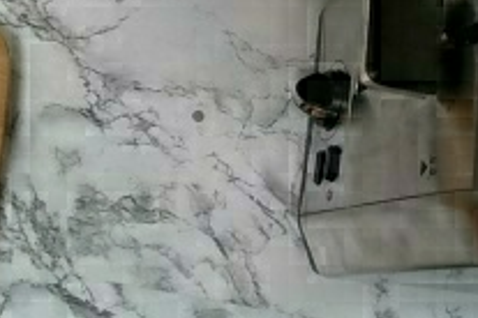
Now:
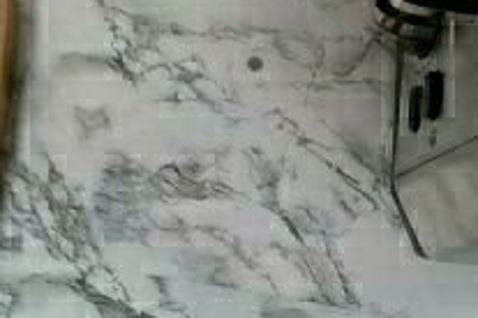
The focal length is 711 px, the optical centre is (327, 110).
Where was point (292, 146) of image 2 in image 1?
[223, 182]
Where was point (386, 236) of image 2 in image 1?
[292, 254]
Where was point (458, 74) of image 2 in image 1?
[350, 155]
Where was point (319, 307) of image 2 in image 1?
[238, 307]
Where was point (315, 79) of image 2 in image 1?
[244, 129]
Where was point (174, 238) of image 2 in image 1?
[129, 254]
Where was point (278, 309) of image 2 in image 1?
[206, 309]
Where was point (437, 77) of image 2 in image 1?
[336, 151]
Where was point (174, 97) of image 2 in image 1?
[133, 142]
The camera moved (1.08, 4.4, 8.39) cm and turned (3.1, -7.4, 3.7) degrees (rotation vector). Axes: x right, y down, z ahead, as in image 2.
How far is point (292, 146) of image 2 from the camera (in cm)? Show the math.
Match in image 1: (223, 182)
Lens distortion: small
With the camera's turn undone = (223, 182) rotated by (-3.1, 7.4, -3.7) degrees = (321, 224)
Disparity in y = 224 - 146 = 78 px
Pixels from centre = 224 - 110 = 114 px
Depth = (focal length * move down - pixels from centre * move ahead) / disparity = (711 * 4.4 - 114 * 8.39) / 78 = (3128.4 - 956.46) / 78 = 2171.94 / 78 = 27.8 cm
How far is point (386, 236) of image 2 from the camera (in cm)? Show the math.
Match in image 1: (292, 254)
Lens distortion: small
With the camera's turn undone = (292, 254) rotated by (-3.1, 7.4, -3.7) degrees = (395, 294)
Disparity in y = 294 - 236 = 58 px
Pixels from centre = 294 - 110 = 184 px
Depth = (focal length * move down - pixels from centre * move ahead) / disparity = (711 * 4.4 - 184 * 8.39) / 58 = (3128.4 - 1543.76) / 58 = 1584.64 / 58 = 27.3 cm
